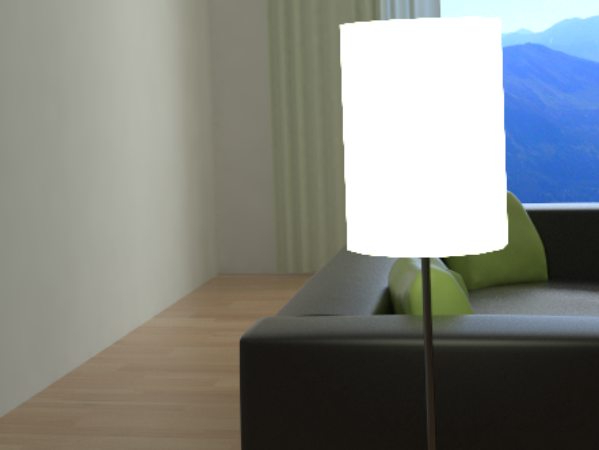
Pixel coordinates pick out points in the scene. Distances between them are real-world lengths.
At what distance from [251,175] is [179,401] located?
294cm

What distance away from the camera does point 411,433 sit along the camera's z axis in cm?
245

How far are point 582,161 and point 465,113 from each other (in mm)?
11268

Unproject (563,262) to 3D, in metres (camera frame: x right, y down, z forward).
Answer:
(1.01, 0.14, 4.65)

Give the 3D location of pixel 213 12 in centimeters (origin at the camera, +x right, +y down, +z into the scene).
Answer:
(-52, -128, 715)

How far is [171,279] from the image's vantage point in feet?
20.9

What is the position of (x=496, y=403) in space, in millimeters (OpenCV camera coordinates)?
(386, 346, 2410)

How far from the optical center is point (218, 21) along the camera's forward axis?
715 centimetres

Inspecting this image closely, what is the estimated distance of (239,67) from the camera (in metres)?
7.16

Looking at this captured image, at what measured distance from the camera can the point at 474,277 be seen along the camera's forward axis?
4349mm

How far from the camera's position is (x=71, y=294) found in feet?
16.3

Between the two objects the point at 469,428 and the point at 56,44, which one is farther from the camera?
the point at 56,44

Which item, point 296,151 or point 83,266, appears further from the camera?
point 296,151

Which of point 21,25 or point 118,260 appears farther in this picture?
point 118,260

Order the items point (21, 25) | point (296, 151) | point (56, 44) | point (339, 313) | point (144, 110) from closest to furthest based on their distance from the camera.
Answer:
point (339, 313), point (21, 25), point (56, 44), point (144, 110), point (296, 151)

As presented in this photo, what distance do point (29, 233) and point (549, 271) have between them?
199 centimetres

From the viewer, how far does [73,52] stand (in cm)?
498

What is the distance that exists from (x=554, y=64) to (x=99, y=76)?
8.44 metres

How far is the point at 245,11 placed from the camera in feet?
23.3

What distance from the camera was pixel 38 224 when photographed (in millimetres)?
4626

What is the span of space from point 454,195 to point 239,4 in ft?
17.4

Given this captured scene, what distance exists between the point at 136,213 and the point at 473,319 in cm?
343

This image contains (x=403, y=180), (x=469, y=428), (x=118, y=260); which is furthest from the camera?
(x=118, y=260)
